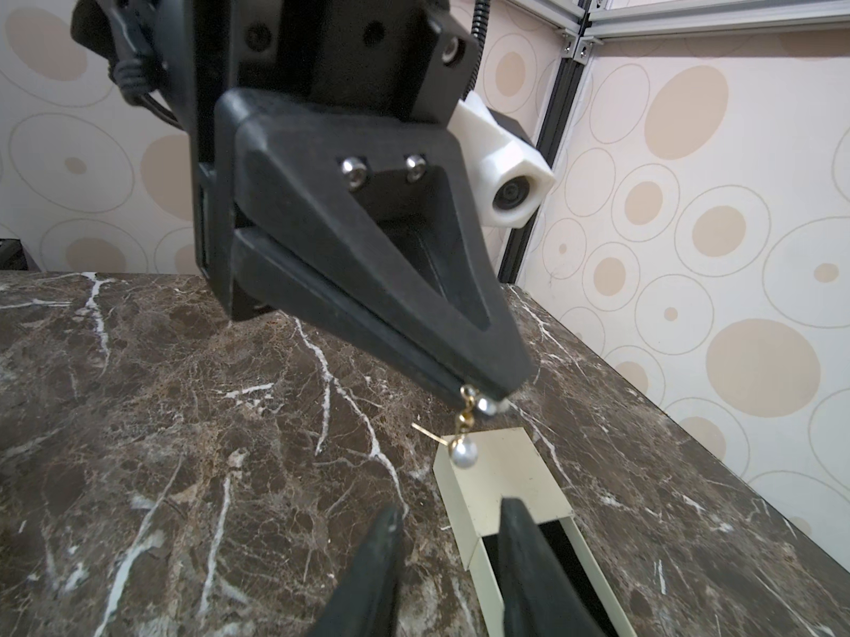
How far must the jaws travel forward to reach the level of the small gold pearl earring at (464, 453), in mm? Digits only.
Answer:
6
